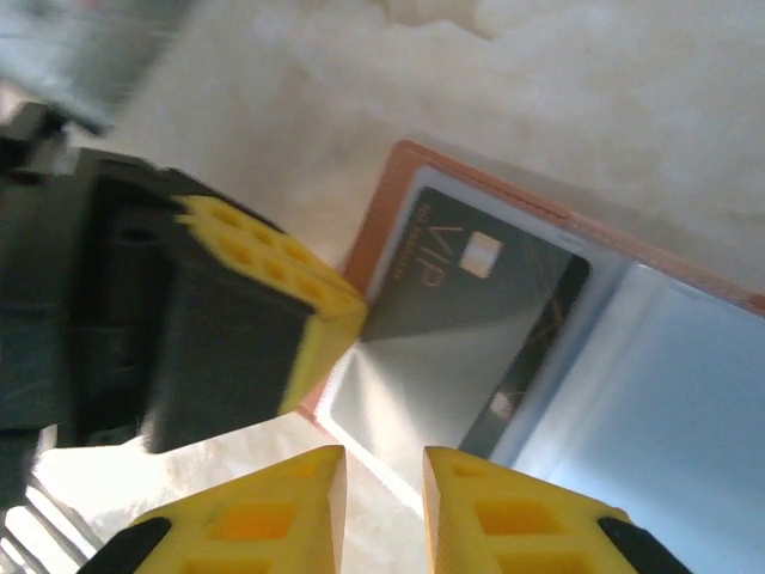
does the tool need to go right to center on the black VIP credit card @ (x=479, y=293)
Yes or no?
Yes

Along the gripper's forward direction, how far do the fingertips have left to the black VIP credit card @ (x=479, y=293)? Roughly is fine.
~5 cm

